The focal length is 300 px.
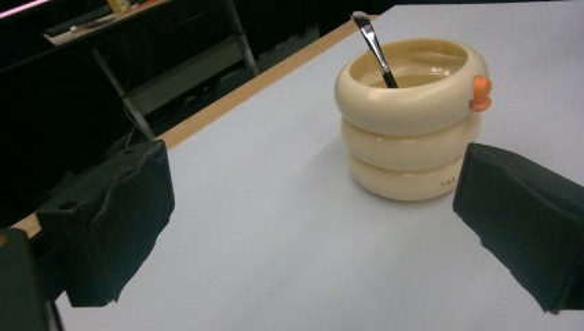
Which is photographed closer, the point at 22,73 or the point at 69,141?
the point at 22,73

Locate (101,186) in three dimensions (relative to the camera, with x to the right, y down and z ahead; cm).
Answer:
(-4.2, 0.5, 6.5)

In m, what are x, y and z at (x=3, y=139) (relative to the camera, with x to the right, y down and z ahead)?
(-1.312, -0.118, 1.351)

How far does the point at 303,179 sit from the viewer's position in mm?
294

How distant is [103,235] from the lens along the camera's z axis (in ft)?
0.209

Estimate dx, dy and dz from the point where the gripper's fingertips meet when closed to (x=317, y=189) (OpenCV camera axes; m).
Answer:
(0.014, 0.020, 0.168)

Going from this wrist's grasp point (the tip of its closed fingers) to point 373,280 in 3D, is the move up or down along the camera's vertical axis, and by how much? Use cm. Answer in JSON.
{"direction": "down", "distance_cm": 7.5}

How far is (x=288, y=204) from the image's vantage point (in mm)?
273

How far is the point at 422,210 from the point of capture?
0.764 ft

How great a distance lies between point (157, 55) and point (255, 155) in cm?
166.4

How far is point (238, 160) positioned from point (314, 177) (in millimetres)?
100

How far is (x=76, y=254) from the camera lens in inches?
2.39

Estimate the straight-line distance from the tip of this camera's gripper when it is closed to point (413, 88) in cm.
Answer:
11.1

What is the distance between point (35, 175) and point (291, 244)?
1.778 meters

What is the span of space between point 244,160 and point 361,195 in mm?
145

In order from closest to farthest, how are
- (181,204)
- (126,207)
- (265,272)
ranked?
(126,207)
(265,272)
(181,204)

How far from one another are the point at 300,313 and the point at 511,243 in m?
0.154

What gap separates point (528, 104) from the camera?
11.57 inches

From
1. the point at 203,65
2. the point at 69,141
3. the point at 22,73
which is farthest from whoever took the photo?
the point at 203,65

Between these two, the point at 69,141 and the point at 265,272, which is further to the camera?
the point at 69,141

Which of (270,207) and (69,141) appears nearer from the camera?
(270,207)

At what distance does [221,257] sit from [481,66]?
0.235 m

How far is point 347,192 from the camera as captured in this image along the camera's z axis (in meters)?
0.267

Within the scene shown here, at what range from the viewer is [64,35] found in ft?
3.515

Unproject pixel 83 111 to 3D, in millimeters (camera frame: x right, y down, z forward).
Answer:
(-1060, -278, 1507)

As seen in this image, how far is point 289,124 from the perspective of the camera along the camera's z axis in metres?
0.379

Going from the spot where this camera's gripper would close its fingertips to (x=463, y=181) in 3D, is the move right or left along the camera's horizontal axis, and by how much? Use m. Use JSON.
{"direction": "right", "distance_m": 0.040}
